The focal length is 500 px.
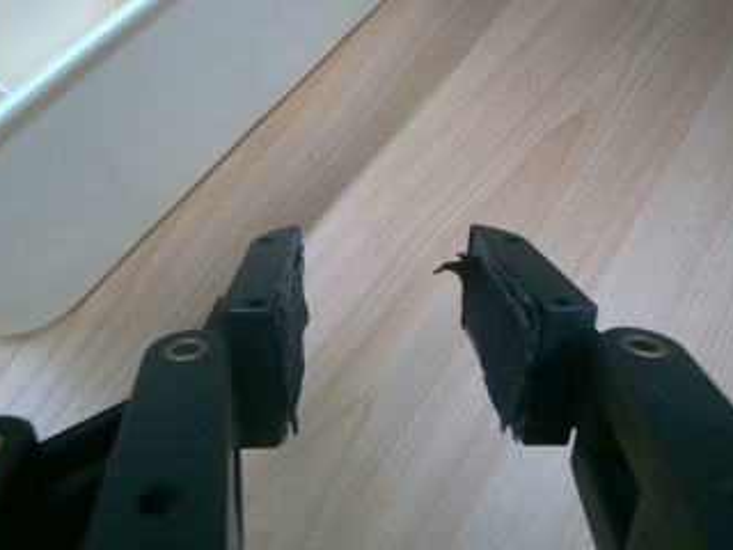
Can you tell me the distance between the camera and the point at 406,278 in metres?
0.17

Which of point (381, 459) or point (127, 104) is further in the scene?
point (381, 459)

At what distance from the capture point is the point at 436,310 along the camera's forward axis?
165 mm

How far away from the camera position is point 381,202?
17.9 centimetres

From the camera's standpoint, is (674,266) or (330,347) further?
(674,266)

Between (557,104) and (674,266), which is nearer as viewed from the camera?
(674,266)

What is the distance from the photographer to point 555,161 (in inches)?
7.61

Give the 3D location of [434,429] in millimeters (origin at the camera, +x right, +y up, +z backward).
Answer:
(20, -47, -150)

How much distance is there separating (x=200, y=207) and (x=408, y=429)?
3.99 inches

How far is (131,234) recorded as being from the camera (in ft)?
0.50

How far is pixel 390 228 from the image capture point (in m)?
0.17

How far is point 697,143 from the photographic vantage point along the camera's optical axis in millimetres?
204

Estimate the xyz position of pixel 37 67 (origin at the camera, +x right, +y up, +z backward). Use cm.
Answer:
(-10.9, 6.9, -15.8)

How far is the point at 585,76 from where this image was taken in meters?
0.21

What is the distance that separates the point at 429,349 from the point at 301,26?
0.378ft

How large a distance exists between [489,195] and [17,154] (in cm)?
14.5

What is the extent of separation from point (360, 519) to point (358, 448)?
1.9 centimetres

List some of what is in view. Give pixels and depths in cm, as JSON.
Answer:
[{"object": "wooden table", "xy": [598, 147], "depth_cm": 19.8}]
